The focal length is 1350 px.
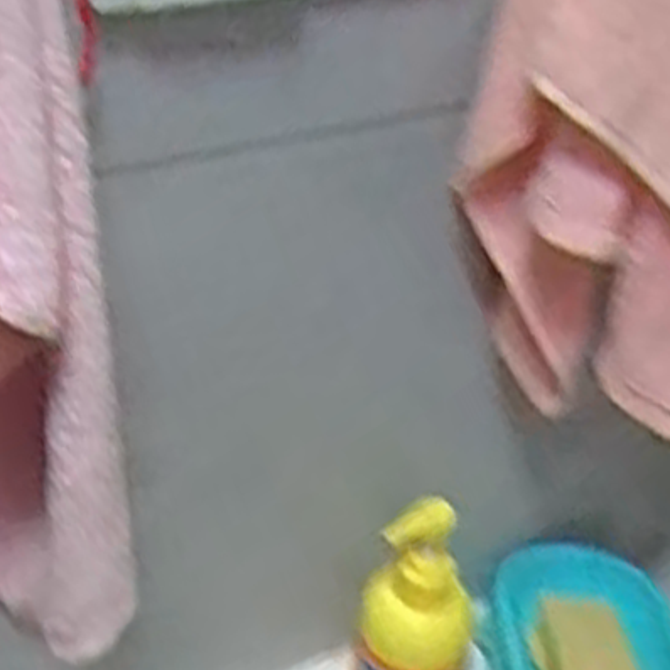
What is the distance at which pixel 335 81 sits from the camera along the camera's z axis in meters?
0.570

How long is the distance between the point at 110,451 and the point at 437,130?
8.44 inches

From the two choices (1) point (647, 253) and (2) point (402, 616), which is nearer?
(1) point (647, 253)

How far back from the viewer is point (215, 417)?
27.58 inches

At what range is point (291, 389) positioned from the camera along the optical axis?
71.6 centimetres

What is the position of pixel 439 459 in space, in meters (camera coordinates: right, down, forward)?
(0.061, 0.073, 0.806)

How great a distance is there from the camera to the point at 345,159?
610 millimetres

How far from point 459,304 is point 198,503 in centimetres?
17.8

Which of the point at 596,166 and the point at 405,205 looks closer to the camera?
the point at 596,166

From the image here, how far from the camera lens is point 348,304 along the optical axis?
27.26 inches

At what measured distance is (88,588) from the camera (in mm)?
575

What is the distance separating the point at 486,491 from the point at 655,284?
261mm

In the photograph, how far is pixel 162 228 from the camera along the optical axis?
0.587 meters

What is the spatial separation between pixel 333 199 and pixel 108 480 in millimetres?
170

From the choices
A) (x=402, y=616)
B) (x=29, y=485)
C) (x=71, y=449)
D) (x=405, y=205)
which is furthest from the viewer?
(x=402, y=616)

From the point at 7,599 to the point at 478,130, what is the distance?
0.316 meters

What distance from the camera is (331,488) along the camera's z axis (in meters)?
0.783

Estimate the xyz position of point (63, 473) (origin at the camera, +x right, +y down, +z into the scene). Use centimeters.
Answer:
(-10.9, 5.5, 53.8)

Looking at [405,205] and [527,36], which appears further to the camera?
[405,205]

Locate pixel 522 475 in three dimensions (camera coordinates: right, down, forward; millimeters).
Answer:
(115, 86, 843)

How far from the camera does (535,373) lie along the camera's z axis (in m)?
0.703

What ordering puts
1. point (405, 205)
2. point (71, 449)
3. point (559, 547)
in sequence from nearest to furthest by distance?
1. point (71, 449)
2. point (405, 205)
3. point (559, 547)

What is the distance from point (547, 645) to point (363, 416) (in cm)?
18.5
